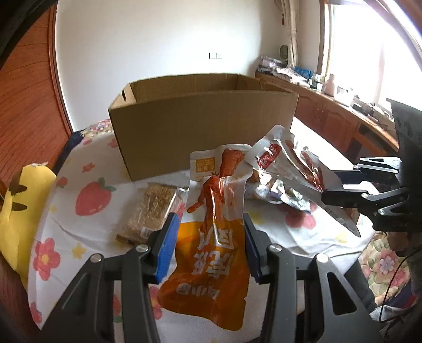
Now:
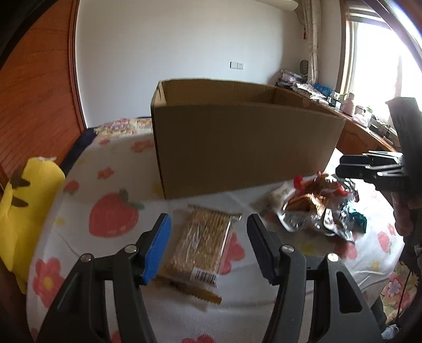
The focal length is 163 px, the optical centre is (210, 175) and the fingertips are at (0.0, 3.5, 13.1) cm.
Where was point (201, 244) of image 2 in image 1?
[150, 210]
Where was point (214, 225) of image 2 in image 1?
[162, 195]
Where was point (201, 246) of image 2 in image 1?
[150, 212]
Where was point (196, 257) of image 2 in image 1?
[146, 219]
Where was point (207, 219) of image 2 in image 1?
[157, 191]
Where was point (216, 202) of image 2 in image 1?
[172, 179]
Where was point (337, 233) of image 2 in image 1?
[288, 203]
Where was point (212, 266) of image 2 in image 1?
[156, 225]
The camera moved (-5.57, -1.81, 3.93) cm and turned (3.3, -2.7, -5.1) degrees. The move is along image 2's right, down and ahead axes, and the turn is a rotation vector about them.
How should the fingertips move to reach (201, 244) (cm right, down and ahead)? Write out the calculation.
Match in image 1: (150, 210)
Lens distortion: too large to triangulate
Depth by eye ≈ 13.7 cm
Right of the camera ≈ -0.8 cm
Down from the camera ≈ 6.2 cm
Offset = (right, down, depth) − fingertips = (-0.8, 6.2, 13.7) − (0.0, 3.5, 13.1) = (-0.8, 2.7, 0.6) cm
Between the fingers? no
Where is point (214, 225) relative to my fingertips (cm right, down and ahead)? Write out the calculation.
Match in image 1: (162, 195)
Lens distortion: small
Corrected for the turn = (162, 195) rotated by (-3.3, 2.7, 5.1) degrees = (168, 200)
Shift in x = 168 − 214 = -46 px
Pixels from centre = 168 − 210 = -42 px
Depth = (focal length × move right − pixels from centre × move ahead) ÷ shift = (163 × (-5.57) − (-42) × 3.93) ÷ (-46) = (-907.91 − (-165.06)) ÷ (-46) = -742.85 ÷ (-46) = 16.1 cm
Right of the camera ≈ 0.4 cm
Down from the camera ≈ 5.2 cm
Offset = (right, down, depth) − fingertips = (0.4, 5.2, 16.1) − (0.0, 3.5, 13.1) = (0.4, 1.7, 3.0) cm
Between the fingers? no
